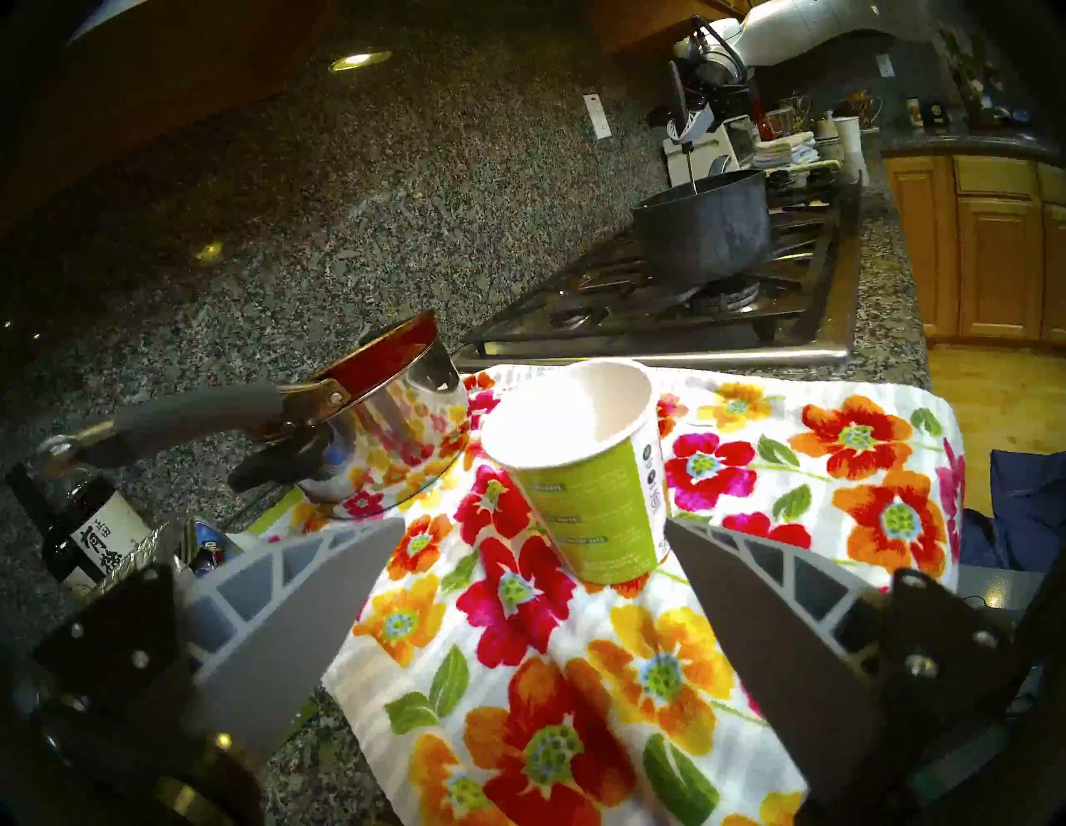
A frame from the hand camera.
### is the steel pot seen at (375,426) left or right of the cup seen at (575,434) in this picture?
Left

### Direction check: does moving the flowered towel seen at (505,689) to the stove seen at (786,311) mean going left or right in the image?
Right

### Can you tell whether the steel pot seen at (375,426) is farther from the camera or closer to it than the flowered towel seen at (505,689)?
Farther

### Is the cup seen at (575,434) narrow enough to be grasped by fingers that can open only to 12 cm?
Yes

### With respect to the steel pot seen at (375,426), does the flowered towel seen at (505,689) appear down or up in the frame?
Down

### Is the stove seen at (786,311) at a larger or smaller distance from the camera than the flowered towel seen at (505,689)? Say farther or closer.
Farther

### From the flowered towel seen at (505,689), which vertical direction in the image leads to the cup seen at (575,434)? Say up or down.
Up

### Considering only the image's vertical axis, to reach the stove seen at (786,311), which way does the flowered towel seen at (505,689) need to move?
Up

